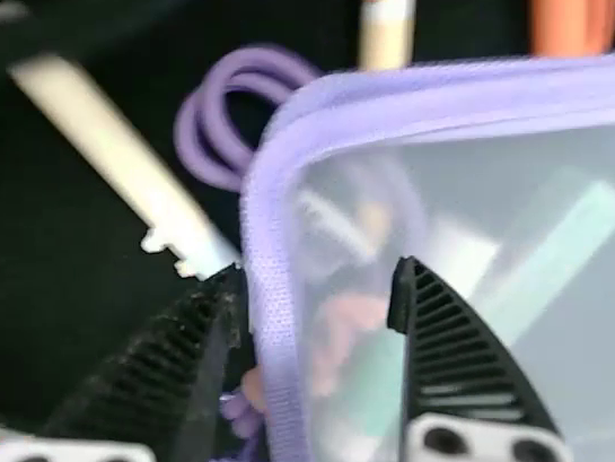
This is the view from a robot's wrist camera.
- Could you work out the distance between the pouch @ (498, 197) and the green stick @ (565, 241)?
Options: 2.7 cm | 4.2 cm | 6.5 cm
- 2.7 cm
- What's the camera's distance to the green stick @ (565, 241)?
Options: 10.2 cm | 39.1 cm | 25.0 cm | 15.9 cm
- 15.9 cm
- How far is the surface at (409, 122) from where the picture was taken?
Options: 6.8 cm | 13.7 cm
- 13.7 cm
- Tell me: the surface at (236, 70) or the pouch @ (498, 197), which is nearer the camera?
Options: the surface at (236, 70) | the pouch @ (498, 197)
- the surface at (236, 70)
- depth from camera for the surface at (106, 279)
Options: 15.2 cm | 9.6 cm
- 15.2 cm
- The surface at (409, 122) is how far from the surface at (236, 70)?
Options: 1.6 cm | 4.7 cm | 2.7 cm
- 4.7 cm
